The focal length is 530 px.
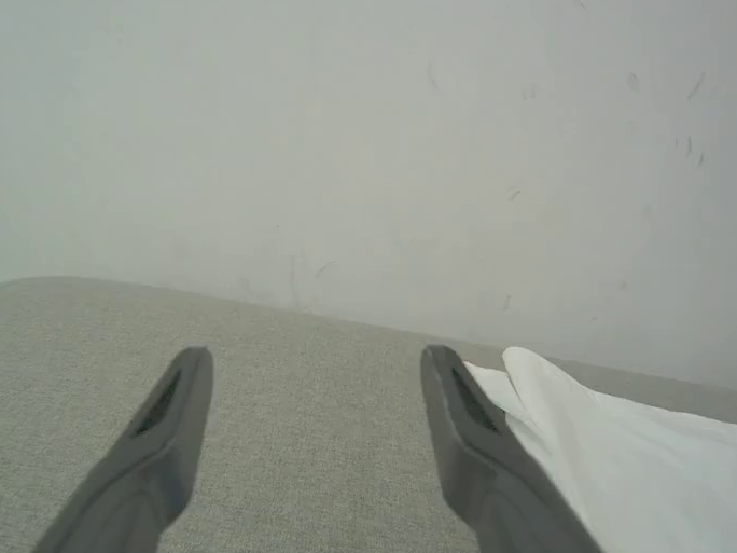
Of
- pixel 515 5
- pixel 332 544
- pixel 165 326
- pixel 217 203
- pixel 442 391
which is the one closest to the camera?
pixel 442 391

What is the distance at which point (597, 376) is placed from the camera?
1.561ft

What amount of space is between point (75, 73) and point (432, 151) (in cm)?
41.7

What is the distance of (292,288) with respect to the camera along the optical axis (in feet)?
2.233

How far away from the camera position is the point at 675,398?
0.459 meters

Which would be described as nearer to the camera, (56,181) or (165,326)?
(165,326)

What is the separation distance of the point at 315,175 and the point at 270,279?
15.2cm

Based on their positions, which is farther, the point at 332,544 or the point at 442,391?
the point at 332,544

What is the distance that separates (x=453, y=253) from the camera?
645 mm

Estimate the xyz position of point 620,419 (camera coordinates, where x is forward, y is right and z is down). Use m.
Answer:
(0.403, 0.187, 0.108)

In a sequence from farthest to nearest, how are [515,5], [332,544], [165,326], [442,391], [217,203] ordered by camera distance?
[217,203]
[515,5]
[165,326]
[332,544]
[442,391]

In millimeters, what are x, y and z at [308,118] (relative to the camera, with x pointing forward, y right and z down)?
(588, -69, -176)

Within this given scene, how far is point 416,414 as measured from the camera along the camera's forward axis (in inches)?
14.50

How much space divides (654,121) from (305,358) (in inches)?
17.43

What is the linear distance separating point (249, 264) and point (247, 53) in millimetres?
251

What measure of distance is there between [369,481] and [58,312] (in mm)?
314

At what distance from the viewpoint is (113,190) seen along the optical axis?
64.0 centimetres

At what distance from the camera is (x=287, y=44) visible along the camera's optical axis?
557 mm

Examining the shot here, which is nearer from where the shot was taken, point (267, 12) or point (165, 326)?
point (165, 326)

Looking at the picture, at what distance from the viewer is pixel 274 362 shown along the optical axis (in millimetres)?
405

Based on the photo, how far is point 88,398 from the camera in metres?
0.330

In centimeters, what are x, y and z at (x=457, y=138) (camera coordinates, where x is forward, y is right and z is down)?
(58.7, 9.5, -15.1)

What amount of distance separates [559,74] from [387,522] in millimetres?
474
